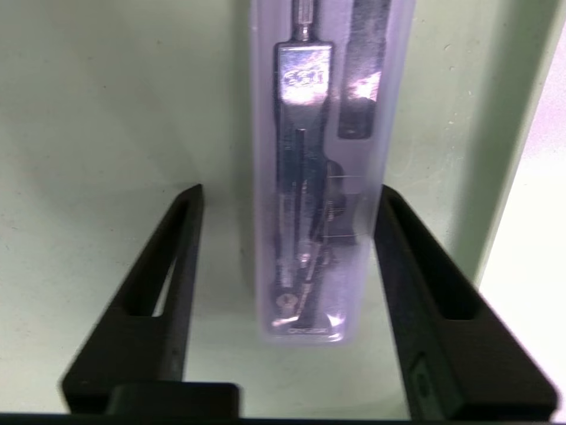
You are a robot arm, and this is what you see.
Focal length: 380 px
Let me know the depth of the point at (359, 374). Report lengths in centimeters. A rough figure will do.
18
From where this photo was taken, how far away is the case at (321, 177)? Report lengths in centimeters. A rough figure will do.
11
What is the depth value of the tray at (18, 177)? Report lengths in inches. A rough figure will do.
5
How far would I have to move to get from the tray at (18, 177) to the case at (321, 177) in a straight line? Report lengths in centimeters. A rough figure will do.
10
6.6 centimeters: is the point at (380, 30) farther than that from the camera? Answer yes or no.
Yes.
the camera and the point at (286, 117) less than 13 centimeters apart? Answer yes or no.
Yes.
